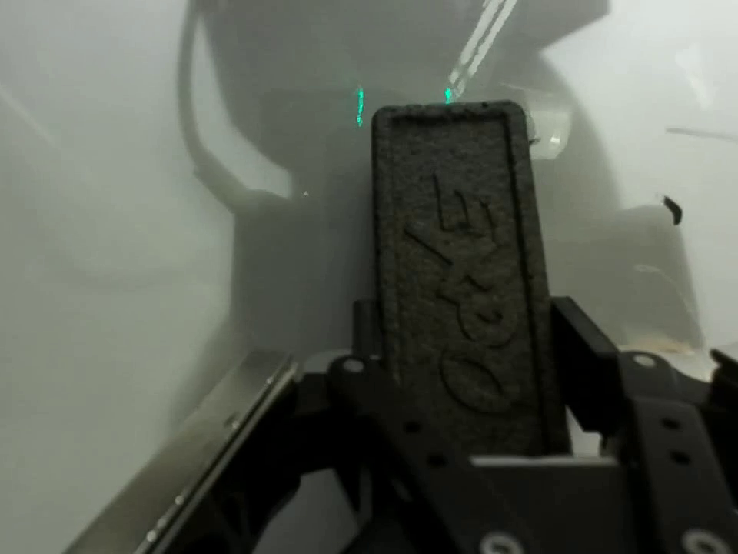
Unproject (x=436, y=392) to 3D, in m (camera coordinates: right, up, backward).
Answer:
(0.018, -0.030, -0.148)

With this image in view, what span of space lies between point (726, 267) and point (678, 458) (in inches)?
5.44

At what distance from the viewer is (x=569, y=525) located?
0.08m

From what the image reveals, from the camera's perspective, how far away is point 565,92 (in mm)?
220

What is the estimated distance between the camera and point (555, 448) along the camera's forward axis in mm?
138

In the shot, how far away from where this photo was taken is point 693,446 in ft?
0.30

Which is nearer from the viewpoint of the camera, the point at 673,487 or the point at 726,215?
the point at 673,487

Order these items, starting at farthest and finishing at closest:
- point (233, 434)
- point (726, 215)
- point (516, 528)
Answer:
point (726, 215)
point (233, 434)
point (516, 528)

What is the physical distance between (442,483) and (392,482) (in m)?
0.01

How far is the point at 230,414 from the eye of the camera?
0.10m

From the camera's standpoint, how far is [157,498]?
8.4 cm

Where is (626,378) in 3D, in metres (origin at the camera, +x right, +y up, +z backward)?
(0.054, -0.021, -0.119)

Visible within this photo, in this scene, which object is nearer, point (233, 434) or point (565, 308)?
point (233, 434)

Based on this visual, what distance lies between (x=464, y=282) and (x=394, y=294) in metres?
0.02

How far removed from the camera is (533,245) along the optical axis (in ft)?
0.53

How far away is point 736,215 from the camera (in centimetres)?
20.3

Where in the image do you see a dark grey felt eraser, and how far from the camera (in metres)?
(460,246), 0.165 metres

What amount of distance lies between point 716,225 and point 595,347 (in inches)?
4.07
